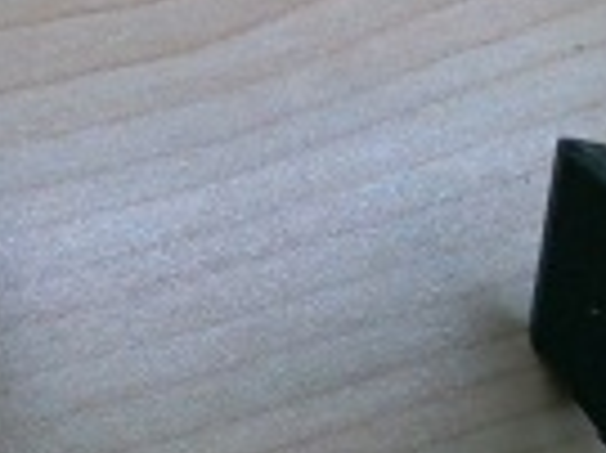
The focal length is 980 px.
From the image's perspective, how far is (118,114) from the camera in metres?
0.12

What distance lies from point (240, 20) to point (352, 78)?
17 mm

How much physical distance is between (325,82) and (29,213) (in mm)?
41

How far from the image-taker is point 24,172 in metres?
0.12

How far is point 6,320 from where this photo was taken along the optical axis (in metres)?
0.11

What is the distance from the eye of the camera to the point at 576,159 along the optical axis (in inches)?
3.59

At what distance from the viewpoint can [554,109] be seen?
130 millimetres

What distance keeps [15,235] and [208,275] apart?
0.076 feet

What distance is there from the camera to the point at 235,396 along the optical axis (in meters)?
0.11

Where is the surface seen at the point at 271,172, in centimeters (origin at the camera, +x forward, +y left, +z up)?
(12.0, 0.4, 0.7)

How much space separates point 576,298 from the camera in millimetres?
94

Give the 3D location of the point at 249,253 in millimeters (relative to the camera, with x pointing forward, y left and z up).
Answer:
(115, 7, -3)

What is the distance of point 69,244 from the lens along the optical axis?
11.2 cm

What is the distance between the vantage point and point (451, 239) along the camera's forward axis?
120 millimetres

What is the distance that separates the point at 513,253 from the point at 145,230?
0.142 ft

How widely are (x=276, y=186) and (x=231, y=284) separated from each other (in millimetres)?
14

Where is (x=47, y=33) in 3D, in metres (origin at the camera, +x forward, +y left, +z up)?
(0.124, 0.034, 0.025)

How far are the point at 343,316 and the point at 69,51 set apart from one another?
48 mm
